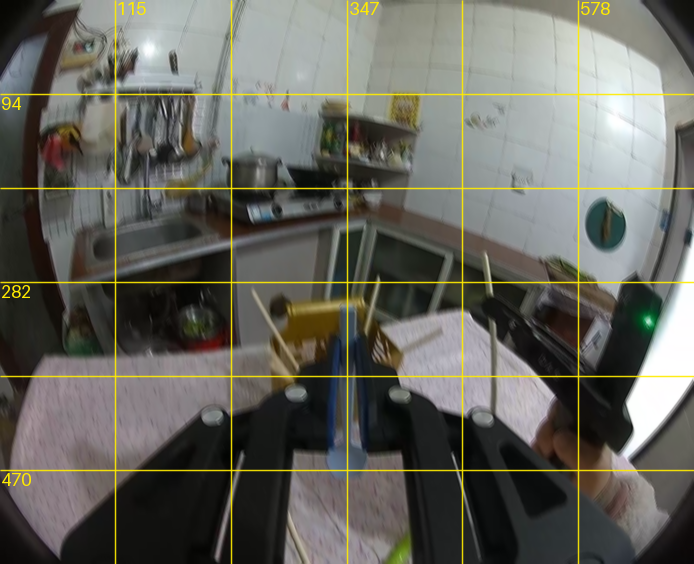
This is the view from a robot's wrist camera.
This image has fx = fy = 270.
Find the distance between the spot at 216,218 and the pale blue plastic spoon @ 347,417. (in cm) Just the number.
118.7
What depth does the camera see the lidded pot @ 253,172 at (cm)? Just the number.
106.2
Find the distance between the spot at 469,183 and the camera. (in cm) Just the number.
168.0
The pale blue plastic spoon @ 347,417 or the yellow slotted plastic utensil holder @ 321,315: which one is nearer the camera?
pale blue plastic spoon
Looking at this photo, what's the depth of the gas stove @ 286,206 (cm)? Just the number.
114.0
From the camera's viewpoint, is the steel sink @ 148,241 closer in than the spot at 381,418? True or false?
False
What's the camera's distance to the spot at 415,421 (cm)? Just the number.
6.7
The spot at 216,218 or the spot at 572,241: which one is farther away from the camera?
spot at 572,241
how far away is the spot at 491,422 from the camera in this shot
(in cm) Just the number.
6.2
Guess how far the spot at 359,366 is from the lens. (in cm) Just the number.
10.0
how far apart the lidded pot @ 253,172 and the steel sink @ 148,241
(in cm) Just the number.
54.3
